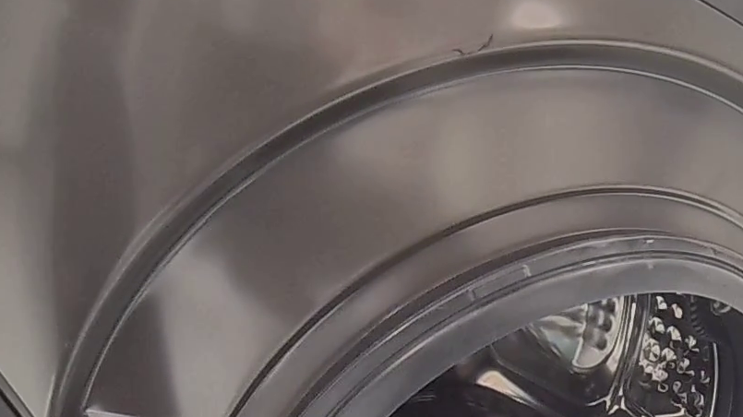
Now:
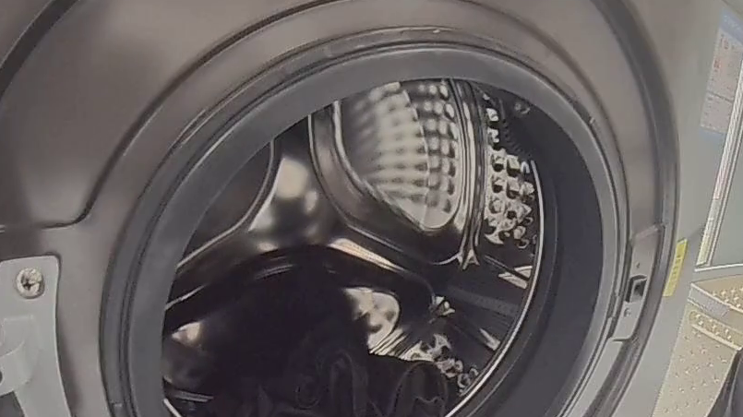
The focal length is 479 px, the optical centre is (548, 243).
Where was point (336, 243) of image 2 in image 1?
[481, 377]
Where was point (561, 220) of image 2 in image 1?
[737, 405]
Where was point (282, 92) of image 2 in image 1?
[471, 314]
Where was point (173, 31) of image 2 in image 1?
[350, 236]
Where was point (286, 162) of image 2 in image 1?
hidden
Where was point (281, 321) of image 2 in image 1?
out of view
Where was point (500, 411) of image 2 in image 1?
out of view
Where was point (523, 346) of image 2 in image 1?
out of view
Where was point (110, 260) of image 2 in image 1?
out of view
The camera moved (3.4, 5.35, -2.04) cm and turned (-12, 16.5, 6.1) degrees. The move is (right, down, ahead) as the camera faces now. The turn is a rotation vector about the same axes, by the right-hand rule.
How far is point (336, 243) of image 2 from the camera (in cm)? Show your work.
Same point in image 1: (481, 377)
Lens distortion: too large to triangulate
Estimated depth ≈ 50.3 cm
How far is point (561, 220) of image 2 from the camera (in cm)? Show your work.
Same point in image 1: (737, 405)
Lens distortion: too large to triangulate
Estimated depth ≈ 38.4 cm
